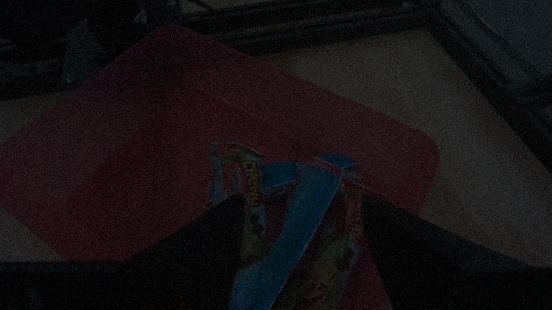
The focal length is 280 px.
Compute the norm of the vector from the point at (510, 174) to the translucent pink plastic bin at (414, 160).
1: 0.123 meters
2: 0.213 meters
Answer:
1
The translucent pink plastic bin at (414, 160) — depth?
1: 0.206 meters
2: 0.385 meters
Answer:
1
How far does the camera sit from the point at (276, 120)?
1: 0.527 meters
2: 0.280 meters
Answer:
2
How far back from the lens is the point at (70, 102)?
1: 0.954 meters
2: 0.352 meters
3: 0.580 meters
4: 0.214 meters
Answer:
4
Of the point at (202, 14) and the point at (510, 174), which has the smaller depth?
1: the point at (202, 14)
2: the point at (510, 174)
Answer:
2
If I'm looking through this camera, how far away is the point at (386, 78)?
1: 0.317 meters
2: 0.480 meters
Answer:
1
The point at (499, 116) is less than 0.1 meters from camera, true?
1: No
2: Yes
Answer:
1
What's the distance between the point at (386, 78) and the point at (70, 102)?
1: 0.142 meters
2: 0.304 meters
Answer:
2
